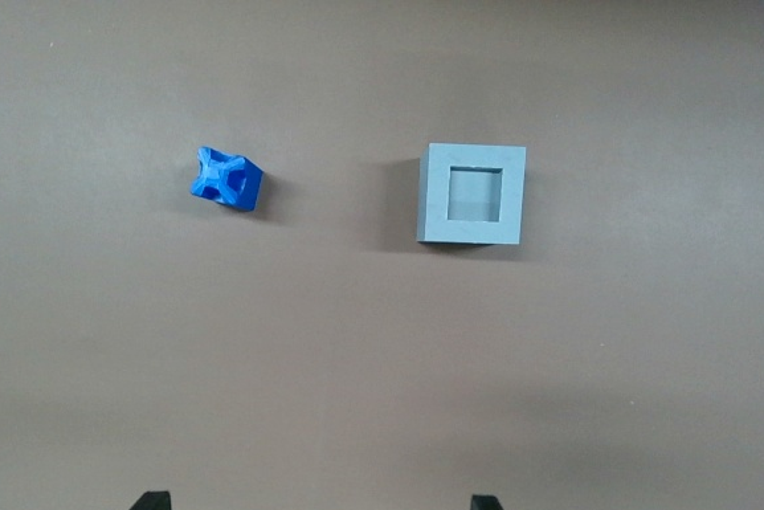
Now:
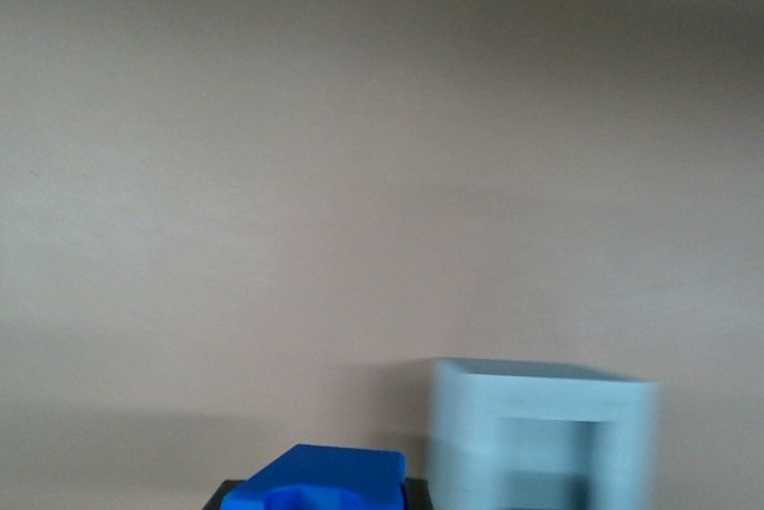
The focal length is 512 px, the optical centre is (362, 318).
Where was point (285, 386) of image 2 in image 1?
[329, 175]
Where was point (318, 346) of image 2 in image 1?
[347, 150]
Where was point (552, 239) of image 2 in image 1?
[486, 81]
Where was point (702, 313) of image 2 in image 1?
[579, 125]
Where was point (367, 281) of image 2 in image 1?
[375, 110]
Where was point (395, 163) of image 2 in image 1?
[389, 37]
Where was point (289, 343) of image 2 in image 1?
[330, 149]
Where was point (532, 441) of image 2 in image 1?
[465, 182]
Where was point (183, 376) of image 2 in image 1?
[270, 171]
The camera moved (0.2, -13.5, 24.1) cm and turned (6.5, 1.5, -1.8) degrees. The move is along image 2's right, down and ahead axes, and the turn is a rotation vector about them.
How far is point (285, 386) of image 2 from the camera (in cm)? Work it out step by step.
Match in image 1: (329, 175)
Lens distortion: small
With the camera's turn undone = (329, 175) rotated by (-6.5, -1.5, 1.8) degrees = (320, 235)
Disparity in y = 235 − 386 = -151 px
Pixels from centre = 235 − 318 = -83 px
Depth = (focal length × move down − pixels from centre × move ahead) / disparity = (512 × (-13.5) − (-83) × 24.1) / (-151) = (-6912 − (-2000.3)) / (-151) = -4911.7 / (-151) = 32.5 cm
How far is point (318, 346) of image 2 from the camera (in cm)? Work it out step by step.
Match in image 1: (347, 150)
Lens distortion: small
With the camera's turn undone = (347, 150) rotated by (-6.5, -1.5, 1.8) degrees = (338, 212)
Disparity in y = 212 − 346 = -134 px
Pixels from centre = 212 − 318 = -106 px
Depth = (focal length × move down − pixels from centre × move ahead) / disparity = (512 × (-13.5) − (-106) × 24.1) / (-134) = (-6912 − (-2554.6)) / (-134) = -4357.4 / (-134) = 32.5 cm
